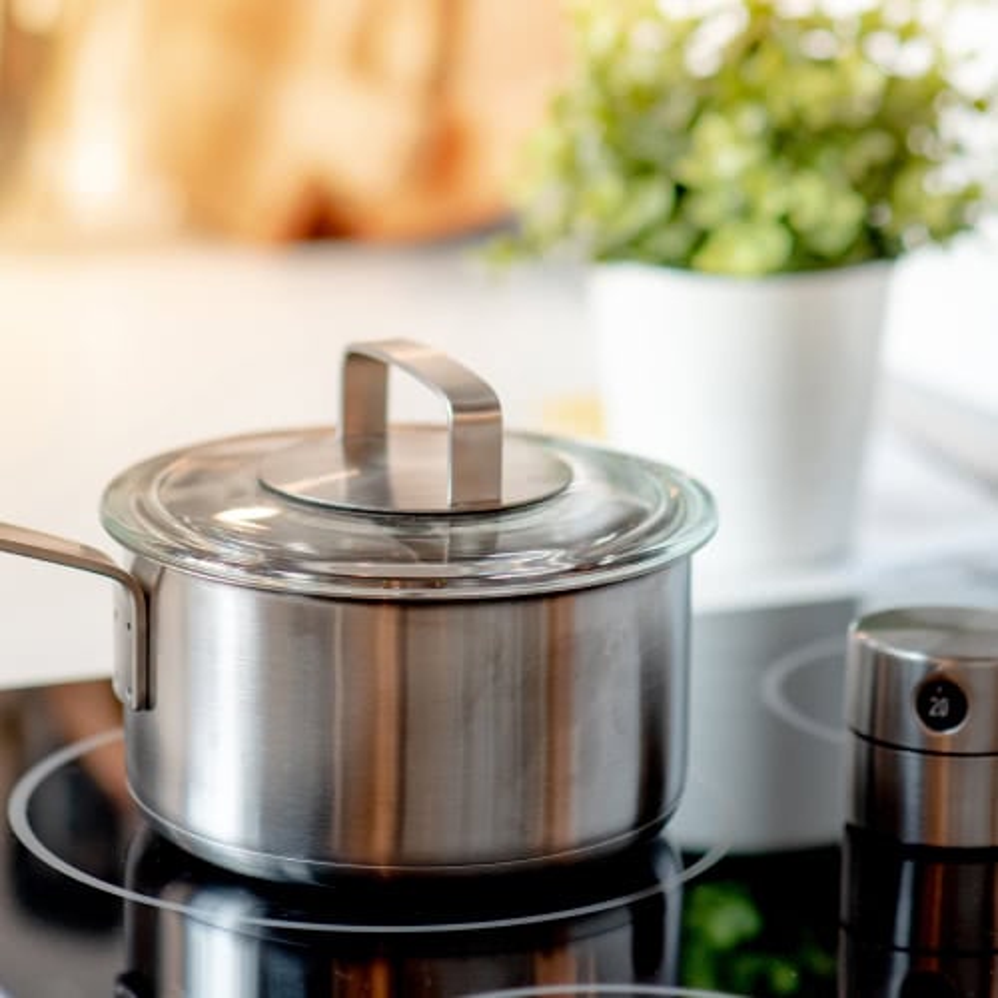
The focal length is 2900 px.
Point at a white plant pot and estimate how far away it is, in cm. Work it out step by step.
Position in the image: (747, 398)
Edge pixels: (643, 266), (851, 541)
Size in the image = sqrt((851 - 643)^2 + (541 - 266)^2) = 345 px
Real size: about 14.1 cm
Depth = focal length * real size / size in the image = 2900 * 14.1 / 345 = 118.5 cm
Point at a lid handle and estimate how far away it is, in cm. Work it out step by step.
Position in the image: (458, 404)
Edge pixels: (348, 348), (501, 470)
Size in the image = sqrt((501 - 348)^2 + (470 - 348)^2) = 196 px
Real size: about 5.5 cm
Depth = focal length * real size / size in the image = 2900 * 5.5 / 196 = 81.4 cm
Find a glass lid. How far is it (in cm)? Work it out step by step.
Position in the image: (408, 501)
Edge pixels: (102, 501), (713, 507)
Size in the image = sqrt((713 - 102)^2 + (507 - 501)^2) = 611 px
Real size: about 17.0 cm
Depth = focal length * real size / size in the image = 2900 * 17.0 / 611 = 80.7 cm
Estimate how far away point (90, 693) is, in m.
0.981
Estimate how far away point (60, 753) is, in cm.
92.5
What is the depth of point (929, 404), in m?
1.507
